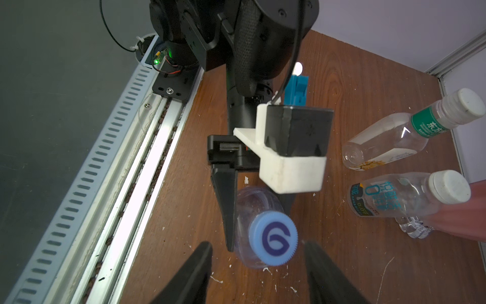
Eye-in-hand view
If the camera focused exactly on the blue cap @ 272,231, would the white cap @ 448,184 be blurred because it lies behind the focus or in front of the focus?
Behind the focus

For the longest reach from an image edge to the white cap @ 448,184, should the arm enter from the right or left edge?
Left

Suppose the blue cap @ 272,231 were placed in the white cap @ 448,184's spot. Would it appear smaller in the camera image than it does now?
Yes

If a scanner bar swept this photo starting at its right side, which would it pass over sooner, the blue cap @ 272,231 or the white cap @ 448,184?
The white cap

